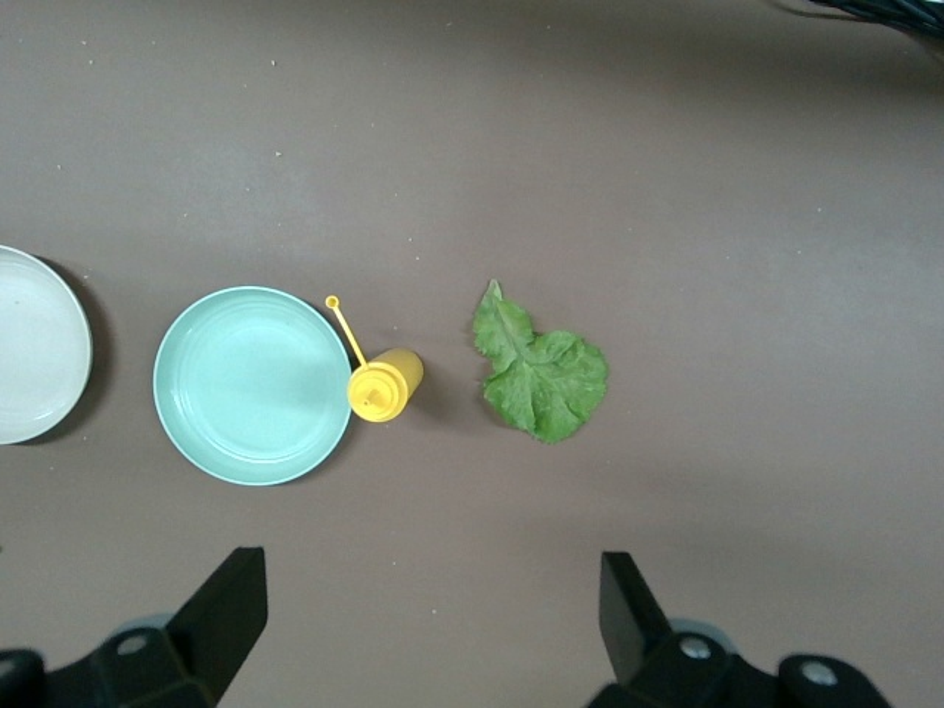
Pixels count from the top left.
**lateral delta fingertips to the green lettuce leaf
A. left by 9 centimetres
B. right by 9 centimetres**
B

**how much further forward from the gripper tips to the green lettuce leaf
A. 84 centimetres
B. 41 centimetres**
B

